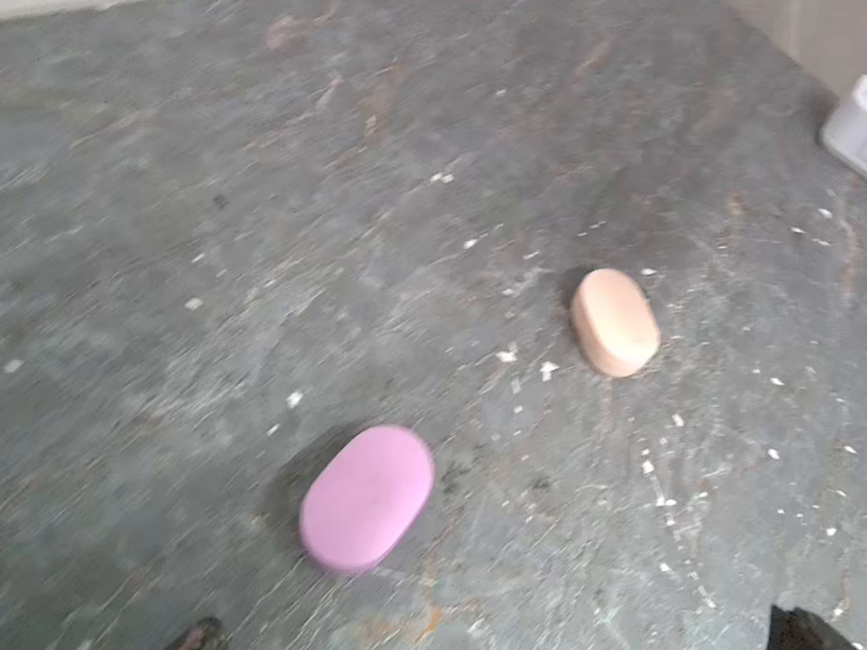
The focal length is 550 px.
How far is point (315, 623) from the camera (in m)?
0.220
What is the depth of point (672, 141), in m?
0.465
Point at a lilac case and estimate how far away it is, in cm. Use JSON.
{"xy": [366, 499], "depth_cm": 22.6}
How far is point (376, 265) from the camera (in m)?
0.316
